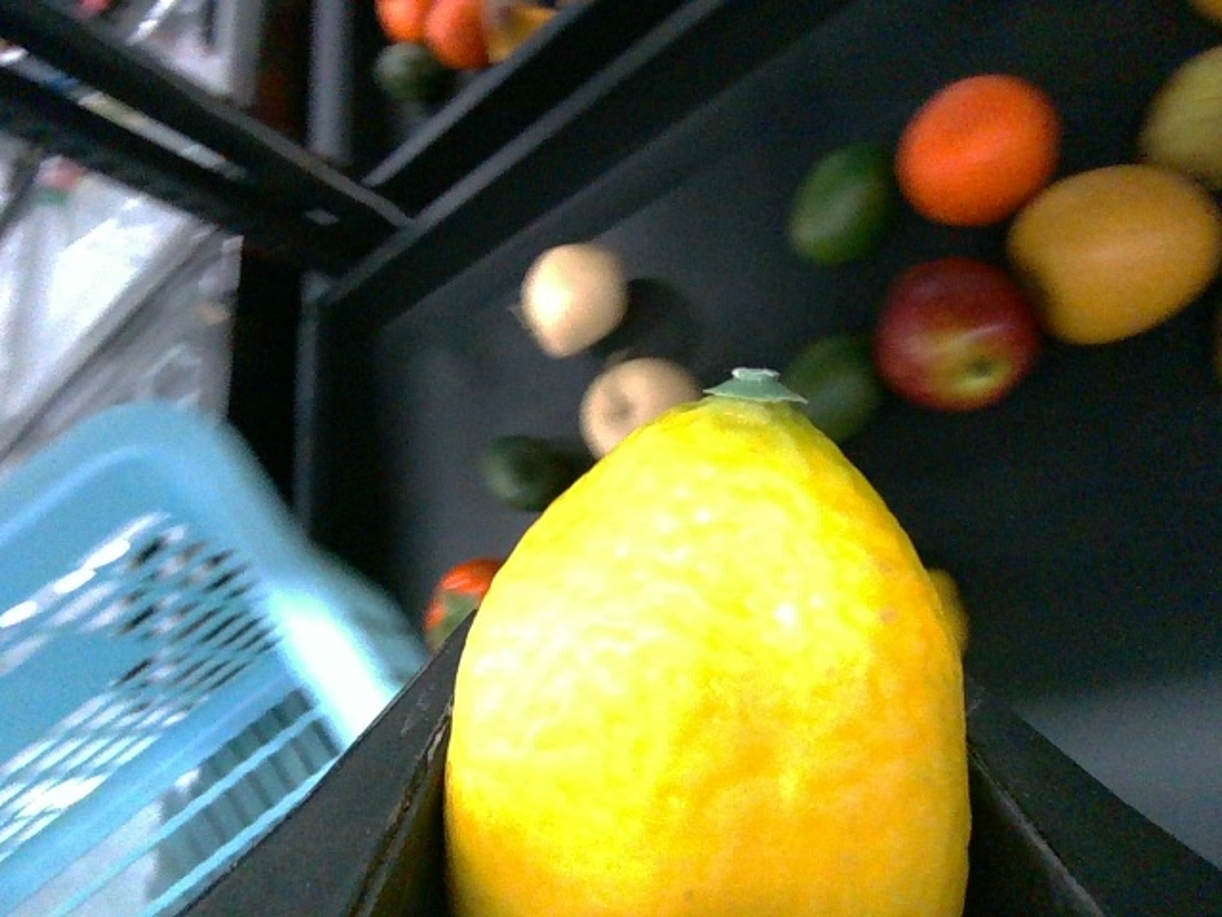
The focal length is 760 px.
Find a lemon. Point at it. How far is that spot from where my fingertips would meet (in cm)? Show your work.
Where the fingertips would meet: at (671, 638), depth ≈ 10.0 cm
Lemon: at (711, 669), depth ≈ 6.2 cm
Forward = object depth - fingertip depth = 6.2 - 10.0 = -3.8 cm
Right of the fingertips ≈ 0.0 cm
Down from the fingertips ≈ -0.6 cm
Straight-line distance = √(forward² + right² + down²) = √((-3.8)² + 0.0² + (-0.6)²) = 3.8 cm
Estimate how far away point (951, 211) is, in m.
0.432
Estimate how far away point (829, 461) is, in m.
0.072
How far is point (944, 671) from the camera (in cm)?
6.7
